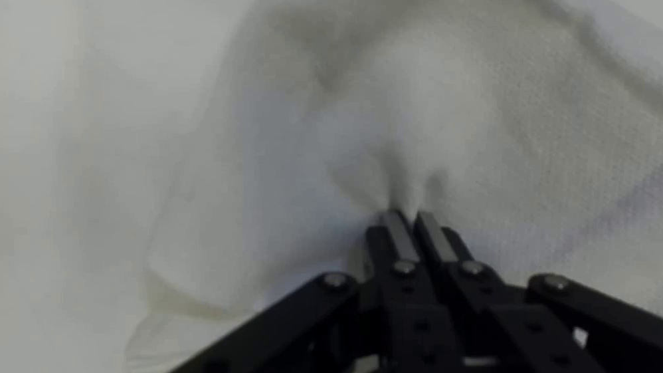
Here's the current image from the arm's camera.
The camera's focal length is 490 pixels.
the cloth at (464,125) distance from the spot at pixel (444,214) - 3.0 centimeters.
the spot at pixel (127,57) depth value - 17.8 centimeters.
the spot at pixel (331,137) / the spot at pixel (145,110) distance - 7.4 centimeters.
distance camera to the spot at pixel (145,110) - 18.2 centimeters.
